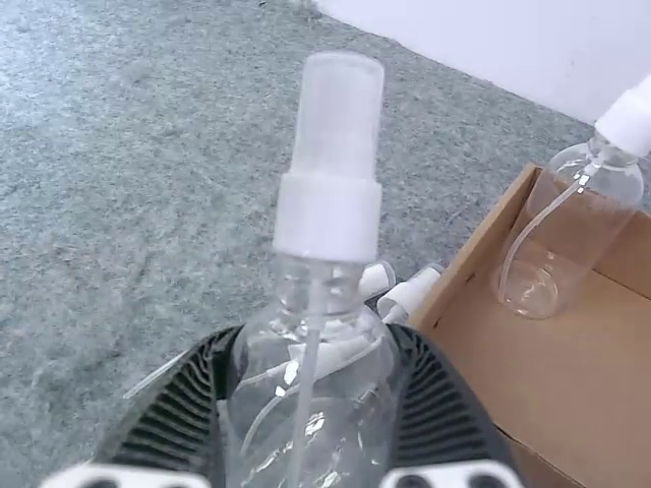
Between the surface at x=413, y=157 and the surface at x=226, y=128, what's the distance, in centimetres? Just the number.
14.1
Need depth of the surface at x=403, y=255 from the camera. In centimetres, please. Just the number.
30.0
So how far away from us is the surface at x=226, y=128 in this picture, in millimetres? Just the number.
322
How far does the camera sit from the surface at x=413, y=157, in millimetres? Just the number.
353
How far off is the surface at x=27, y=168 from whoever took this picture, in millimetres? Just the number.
291
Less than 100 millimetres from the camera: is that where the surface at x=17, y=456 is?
no
